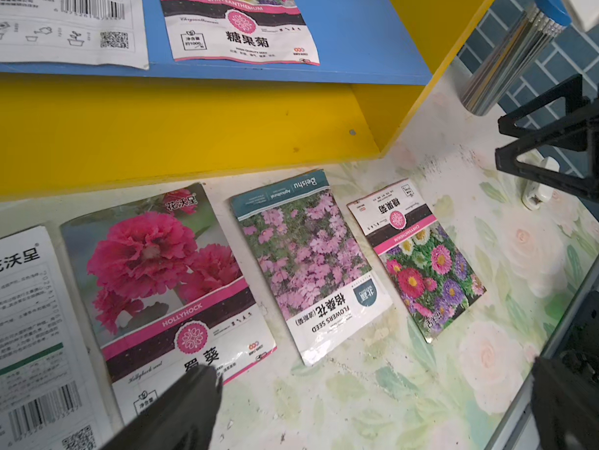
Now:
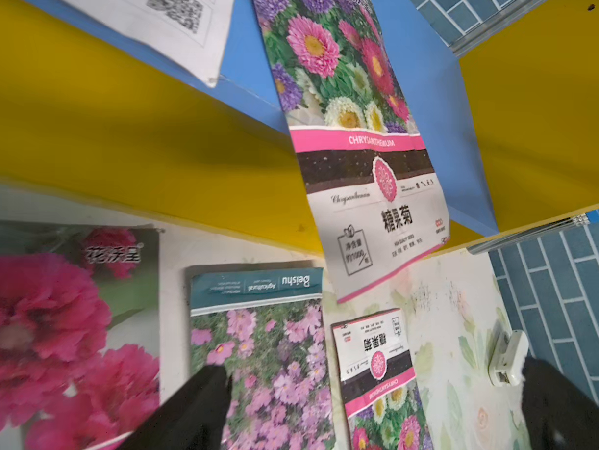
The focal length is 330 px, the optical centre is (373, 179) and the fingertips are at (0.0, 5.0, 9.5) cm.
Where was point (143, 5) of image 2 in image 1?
[99, 48]
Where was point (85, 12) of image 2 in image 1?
[77, 63]
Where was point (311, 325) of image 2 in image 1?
[326, 206]
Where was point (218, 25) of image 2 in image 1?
[139, 37]
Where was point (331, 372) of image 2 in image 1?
[353, 231]
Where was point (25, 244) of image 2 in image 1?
[135, 211]
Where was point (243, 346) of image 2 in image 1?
[279, 228]
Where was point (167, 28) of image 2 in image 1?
[114, 52]
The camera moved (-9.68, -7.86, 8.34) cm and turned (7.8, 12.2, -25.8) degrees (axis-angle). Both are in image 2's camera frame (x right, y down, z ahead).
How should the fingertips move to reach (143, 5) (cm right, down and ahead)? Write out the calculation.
In image 1: (99, 48)
Lens distortion: small, but non-square pixels can throw off triangulation
Estimated depth ≈ 10.2 cm
Right of the camera ≈ -7.1 cm
Down from the camera ≈ -5.1 cm
From the fingertips = (right, down, depth) - fingertips = (-7.1, -5.1, 10.2) - (0.0, 5.0, 9.5) = (-7.1, -10.1, 0.7) cm
Between the fingers? no
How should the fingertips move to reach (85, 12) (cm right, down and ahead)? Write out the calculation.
In image 1: (77, 63)
Lens distortion: small
With the camera's turn undone = (77, 63) rotated by (-7.8, -12.2, 25.8) degrees = (43, -58)
Shift in y = -58 - 12 = -70 px
Pixels from centre = -58 - 179 = -237 px
Depth = (focal length × move down - pixels from centre × move ahead) / shift = (330 × (-7.86) - (-237) × 8.34) / (-70) = (-2593.8 - (-1976.58)) / (-70) = -617.22 / (-70) = 8.8 cm
Right of the camera ≈ -7.7 cm
Down from the camera ≈ -4.2 cm
From the fingertips = (right, down, depth) - fingertips = (-7.7, -4.2, 8.8) - (0.0, 5.0, 9.5) = (-7.7, -9.2, -0.7) cm
Between the fingers? no
